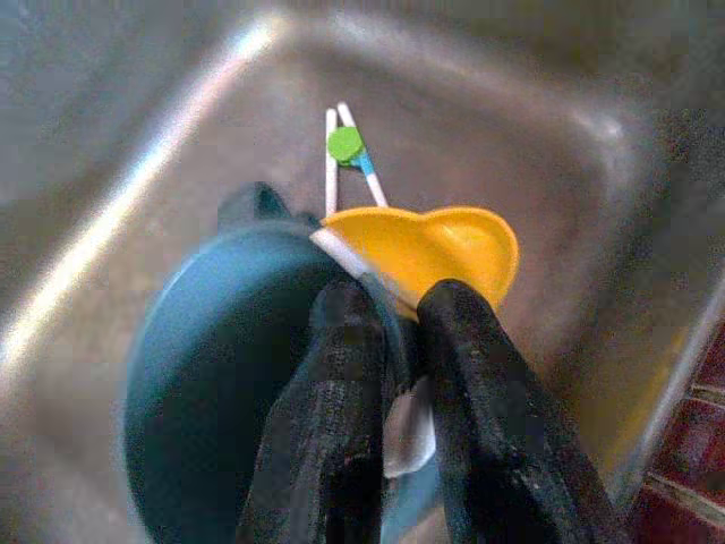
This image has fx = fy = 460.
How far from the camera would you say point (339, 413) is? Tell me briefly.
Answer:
Point (339, 413) sits about 6.1 cm away.
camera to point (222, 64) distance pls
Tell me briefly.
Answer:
Point (222, 64) sits about 31.4 cm away.
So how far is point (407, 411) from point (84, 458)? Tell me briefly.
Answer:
Approximately 26.9 cm.
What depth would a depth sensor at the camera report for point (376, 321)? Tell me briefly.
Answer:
Around 8.1 cm.
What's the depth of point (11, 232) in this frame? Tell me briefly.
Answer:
About 26.1 cm from the camera.
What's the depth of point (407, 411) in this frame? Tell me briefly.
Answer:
Close to 8.7 cm.
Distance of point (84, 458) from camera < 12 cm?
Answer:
no
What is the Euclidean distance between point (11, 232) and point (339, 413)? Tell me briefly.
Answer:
About 28.6 cm.
